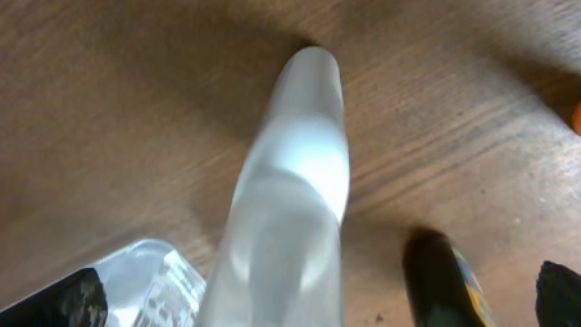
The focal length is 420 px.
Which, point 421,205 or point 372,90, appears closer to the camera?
point 372,90

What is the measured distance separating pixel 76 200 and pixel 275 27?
0.500 ft

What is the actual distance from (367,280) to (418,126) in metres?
0.102

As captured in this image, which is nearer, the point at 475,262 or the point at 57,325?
the point at 57,325

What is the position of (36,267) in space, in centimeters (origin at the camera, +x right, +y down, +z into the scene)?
(-15.9, 6.5, 26.9)

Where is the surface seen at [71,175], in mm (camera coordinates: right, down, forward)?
(-121, 6, 234)

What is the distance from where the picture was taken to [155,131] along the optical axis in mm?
217

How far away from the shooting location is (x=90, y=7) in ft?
0.625

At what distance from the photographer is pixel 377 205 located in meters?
0.227

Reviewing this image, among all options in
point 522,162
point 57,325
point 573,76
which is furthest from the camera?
point 522,162

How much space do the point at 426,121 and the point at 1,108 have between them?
218 millimetres

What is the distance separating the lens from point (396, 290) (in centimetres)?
25.3

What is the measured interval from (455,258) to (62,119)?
218mm

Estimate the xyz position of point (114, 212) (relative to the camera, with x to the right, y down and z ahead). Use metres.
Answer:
(-0.101, 0.028, 0.244)

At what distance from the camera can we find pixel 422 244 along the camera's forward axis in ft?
0.760

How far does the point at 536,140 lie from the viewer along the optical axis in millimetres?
202

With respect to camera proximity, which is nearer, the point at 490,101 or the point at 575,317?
the point at 575,317

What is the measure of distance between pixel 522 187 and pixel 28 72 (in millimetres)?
259

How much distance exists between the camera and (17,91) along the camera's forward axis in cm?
21.4

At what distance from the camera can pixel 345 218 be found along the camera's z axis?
23.3 cm

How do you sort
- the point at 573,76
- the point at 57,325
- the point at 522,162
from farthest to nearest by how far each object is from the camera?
the point at 522,162 → the point at 573,76 → the point at 57,325

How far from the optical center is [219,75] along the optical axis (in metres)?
0.200

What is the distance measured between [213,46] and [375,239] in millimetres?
136
